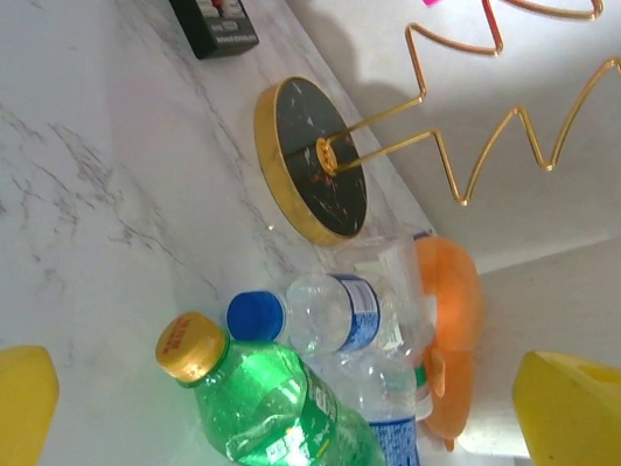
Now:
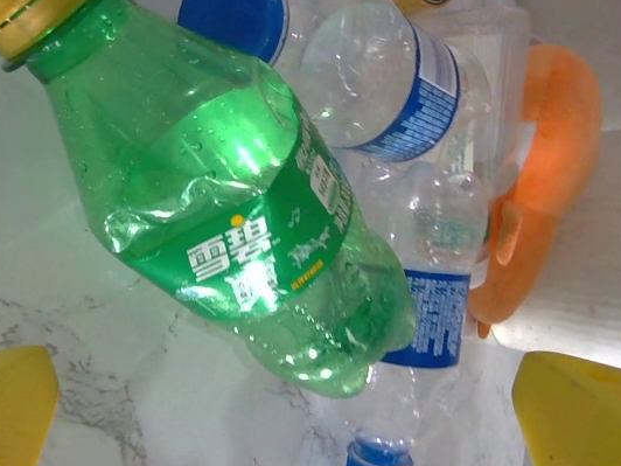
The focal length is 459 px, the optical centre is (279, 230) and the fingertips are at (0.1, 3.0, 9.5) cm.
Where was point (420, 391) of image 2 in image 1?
out of view
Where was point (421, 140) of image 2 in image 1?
[364, 340]
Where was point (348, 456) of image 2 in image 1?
out of view
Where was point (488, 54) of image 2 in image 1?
[390, 261]
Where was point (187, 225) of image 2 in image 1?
[265, 437]
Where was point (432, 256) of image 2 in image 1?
[388, 406]
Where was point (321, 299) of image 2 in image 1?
[331, 458]
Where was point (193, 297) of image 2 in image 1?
out of view
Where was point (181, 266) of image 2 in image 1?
[263, 457]
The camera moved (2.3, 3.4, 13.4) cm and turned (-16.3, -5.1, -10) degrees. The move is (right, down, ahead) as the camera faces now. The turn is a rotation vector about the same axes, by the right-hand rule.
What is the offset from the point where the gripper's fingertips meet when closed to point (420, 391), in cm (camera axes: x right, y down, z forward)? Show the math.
In image 1: out of view, so can't triangulate
Depth by eye ≈ 19.4 cm
Right of the camera = (x - centre x) · depth / focal length = (420 - 279) · 19.4 / 459 = 6.0 cm
Down from the camera = (y - centre y) · depth / focal length = (391 - 230) · 19.4 / 459 = 6.8 cm
From the fingertips = (right, down, depth) - fingertips = (6.0, 6.8, 19.4) - (0.1, 3.0, 9.5) = (5.9, 3.8, 9.9) cm
Between the fingers? no
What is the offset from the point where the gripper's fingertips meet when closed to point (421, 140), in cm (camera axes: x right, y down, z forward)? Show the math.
In image 1: (364, 340)
Lens distortion: small
With the camera's turn undone = (364, 340) rotated by (16.3, 5.1, 10) degrees = (395, 225)
Parallax in y = 225 - 140 = 85 px
Pixels from centre = 225 - 230 = -5 px
Depth = (focal length · move down - pixels from centre · move ahead) / parallax = (459 · 3.4 - (-5) · 13.4) / 85 = (1560.6 - (-67)) / 85 = 1627.6 / 85 = 19.1 cm
Right of the camera = (x - centre x) · depth / focal length = (421 - 279) · 19.1 / 459 = 5.9 cm
Down from the camera = (y - centre y) · depth / focal length = (140 - 230) · 19.1 / 459 = -3.7 cm
From the fingertips = (right, down, depth) - fingertips = (5.9, -3.7, 19.1) - (0.1, 3.0, 9.5) = (5.8, -6.7, 9.6) cm
Between the fingers? no
